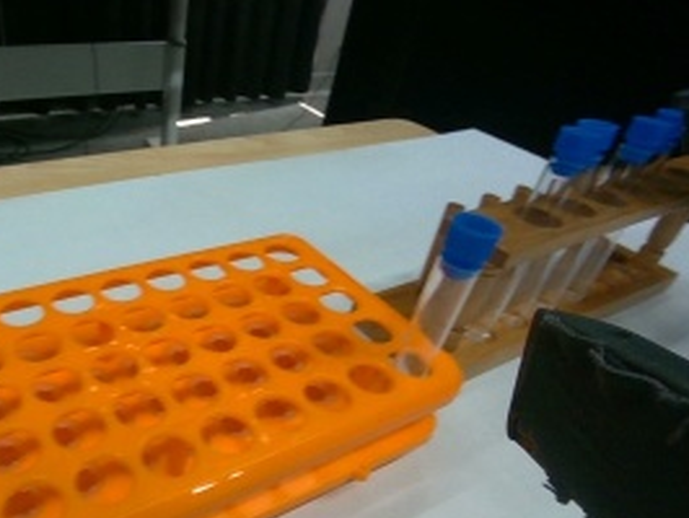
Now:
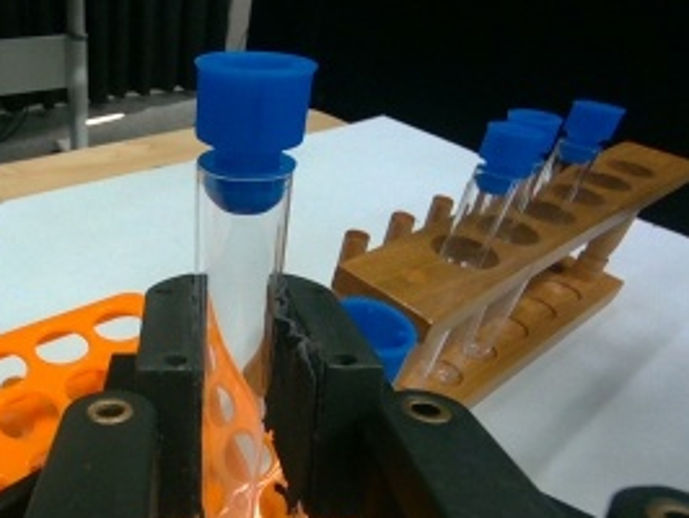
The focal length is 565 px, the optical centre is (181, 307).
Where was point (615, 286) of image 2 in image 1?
[669, 276]
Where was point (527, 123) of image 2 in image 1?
[593, 129]
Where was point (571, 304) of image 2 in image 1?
[628, 284]
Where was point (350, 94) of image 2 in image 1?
[438, 110]
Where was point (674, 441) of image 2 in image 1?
out of view
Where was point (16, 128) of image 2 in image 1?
[110, 125]
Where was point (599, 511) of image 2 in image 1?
hidden
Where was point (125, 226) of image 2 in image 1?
[258, 200]
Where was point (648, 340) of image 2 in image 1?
out of view
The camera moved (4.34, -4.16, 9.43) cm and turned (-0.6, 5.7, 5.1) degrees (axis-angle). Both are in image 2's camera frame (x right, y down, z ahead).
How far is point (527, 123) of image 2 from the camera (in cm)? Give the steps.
In image 1: (593, 129)
Lens distortion: small
Corrected for the turn = (593, 129) rotated by (0.6, -5.7, -5.1) degrees = (498, 102)
Parallax in x = 498 − 527 = -29 px
Pixels from centre = 498 − 181 = 317 px
Depth = (focal length × move right − pixels from centre × move ahead) / parallax = (565 × 4.34 − 317 × 9.43) / (-29) = (2452.1 − 2989.31) / (-29) = -537.21 / (-29) = 18.5 cm
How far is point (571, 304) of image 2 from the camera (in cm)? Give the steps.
In image 1: (628, 284)
Lens distortion: small
Corrected for the turn = (628, 284) rotated by (0.6, -5.7, -5.1) degrees = (540, 245)
Parallax in y = 245 − 304 = -59 px
Pixels from centre = 245 − 307 = -62 px
Depth = (focal length × move down − pixels from centre × move ahead) / parallax = (565 × (-4.16) − (-62) × 9.43) / (-59) = (-2350.4 − (-584.66)) / (-59) = -1765.74 / (-59) = 29.9 cm
